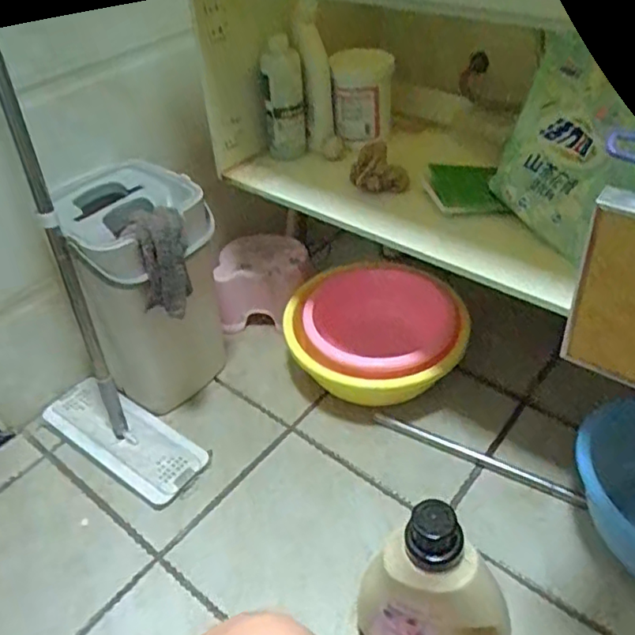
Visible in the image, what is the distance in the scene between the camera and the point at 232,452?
101.6cm

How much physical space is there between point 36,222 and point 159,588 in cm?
55.6

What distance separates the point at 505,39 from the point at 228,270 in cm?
67.1

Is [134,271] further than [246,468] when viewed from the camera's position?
No

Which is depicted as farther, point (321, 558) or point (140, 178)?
point (140, 178)

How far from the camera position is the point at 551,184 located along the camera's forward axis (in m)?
0.766

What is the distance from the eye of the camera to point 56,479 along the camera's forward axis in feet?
3.262

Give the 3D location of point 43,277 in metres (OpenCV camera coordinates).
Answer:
(-0.452, -0.066, 0.972)

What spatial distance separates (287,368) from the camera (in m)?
1.188

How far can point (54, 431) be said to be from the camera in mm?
1055

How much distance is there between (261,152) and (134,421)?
20.85 inches

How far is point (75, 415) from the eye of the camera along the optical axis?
1.093m

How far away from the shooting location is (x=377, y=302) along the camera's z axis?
45.05 inches

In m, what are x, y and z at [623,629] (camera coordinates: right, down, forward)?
(0.408, 0.416, 0.786)

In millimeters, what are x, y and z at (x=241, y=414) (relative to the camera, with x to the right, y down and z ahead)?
(-140, 178, 1087)

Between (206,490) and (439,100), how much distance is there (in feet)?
2.684

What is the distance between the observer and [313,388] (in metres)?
1.155

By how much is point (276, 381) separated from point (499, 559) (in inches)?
20.67

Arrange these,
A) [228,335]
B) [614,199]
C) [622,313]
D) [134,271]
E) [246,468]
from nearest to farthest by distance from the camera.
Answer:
[614,199], [622,313], [134,271], [246,468], [228,335]

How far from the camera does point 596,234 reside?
39.4 cm

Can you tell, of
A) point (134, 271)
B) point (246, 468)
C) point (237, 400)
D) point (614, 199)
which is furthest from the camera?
point (237, 400)

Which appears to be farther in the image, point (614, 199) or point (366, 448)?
point (366, 448)

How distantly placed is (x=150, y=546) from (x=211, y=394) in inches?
11.92
